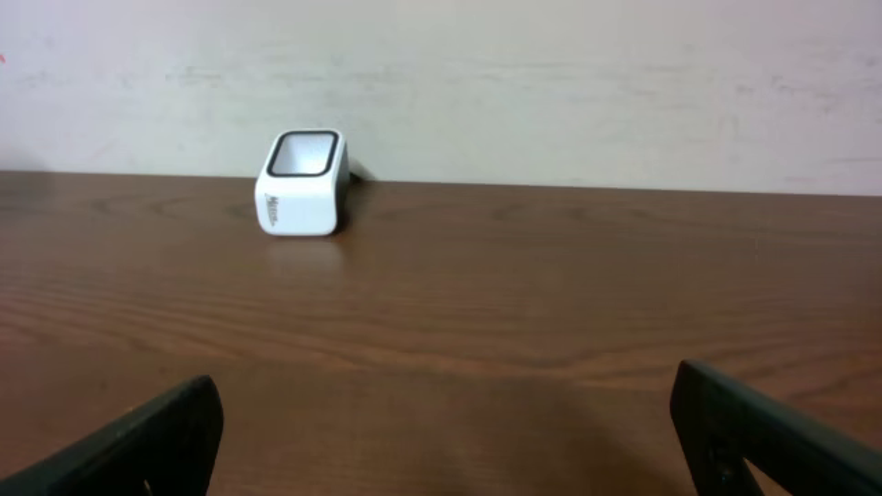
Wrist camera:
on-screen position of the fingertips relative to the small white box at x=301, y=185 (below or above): below
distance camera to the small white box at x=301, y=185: 18.4 inches
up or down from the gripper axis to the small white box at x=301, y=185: down
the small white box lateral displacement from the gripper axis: left 5.7 inches
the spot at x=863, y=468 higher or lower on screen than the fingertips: lower
